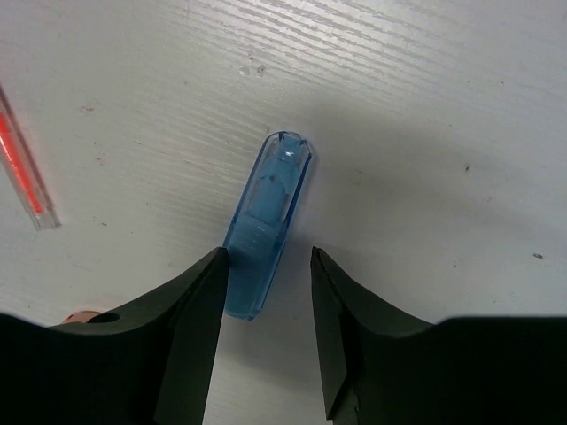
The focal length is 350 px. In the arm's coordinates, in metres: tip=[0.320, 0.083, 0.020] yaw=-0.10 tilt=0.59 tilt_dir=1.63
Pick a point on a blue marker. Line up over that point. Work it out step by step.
Blue marker: pixel (257, 235)
Spot straight below the gripper: (269, 256)
Offset right in the picture ≈ -0.004 m
Offset up in the picture ≈ 0.011 m
Picture right, in the arm's axes = (cos(yaw), sin(yaw)) = (cos(-0.10), sin(-0.10)) = (0.995, -0.100)
Picture up, in the arm's axes = (-sin(yaw), cos(yaw)) = (0.100, 0.995)
Move = offset right × picture right + offset up × picture up = -0.004 × (0.995, -0.100) + 0.011 × (0.100, 0.995) = (-0.003, 0.011) m
Target = tip + move = (0.320, 0.083) + (-0.003, 0.011) = (0.317, 0.094) m
Distance to move = √((-0.003)² + 0.011²) = 0.011 m
Lined up to begin with (within 0.02 m)? 0.011 < 0.02, so yes
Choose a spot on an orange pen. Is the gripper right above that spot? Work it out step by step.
Orange pen: pixel (19, 164)
Spot straight below the gripper: (269, 256)
Offset right in the picture ≈ -0.114 m
Offset up in the picture ≈ 0.037 m
Picture right, in the arm's axes = (cos(yaw), sin(yaw)) = (cos(-0.10), sin(-0.10)) = (0.995, -0.100)
Picture up, in the arm's axes = (-sin(yaw), cos(yaw)) = (0.100, 0.995)
Move = offset right × picture right + offset up × picture up = -0.114 × (0.995, -0.100) + 0.037 × (0.100, 0.995) = (-0.110, 0.048) m
Target = tip + move = (0.320, 0.083) + (-0.110, 0.048) = (0.210, 0.131) m
Distance to move = √((-0.110)² + 0.048²) = 0.120 m
Lined up (within 0.02 m)? 0.120 ≥ 0.02, so no
